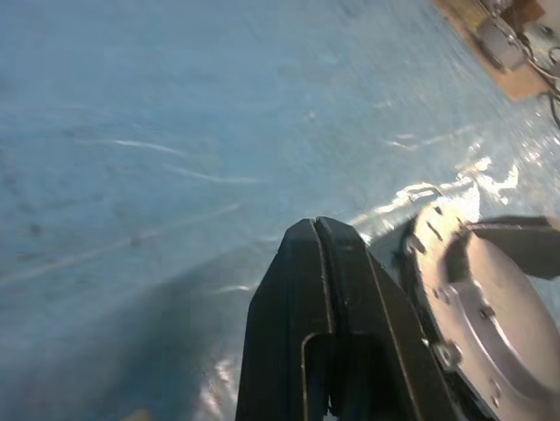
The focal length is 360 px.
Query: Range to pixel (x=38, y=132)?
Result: ~11.4 centimeters
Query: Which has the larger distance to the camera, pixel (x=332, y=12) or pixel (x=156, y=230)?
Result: pixel (x=332, y=12)
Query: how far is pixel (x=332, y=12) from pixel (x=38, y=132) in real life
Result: ~25.6 centimeters
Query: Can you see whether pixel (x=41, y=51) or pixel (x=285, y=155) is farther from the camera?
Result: pixel (x=285, y=155)
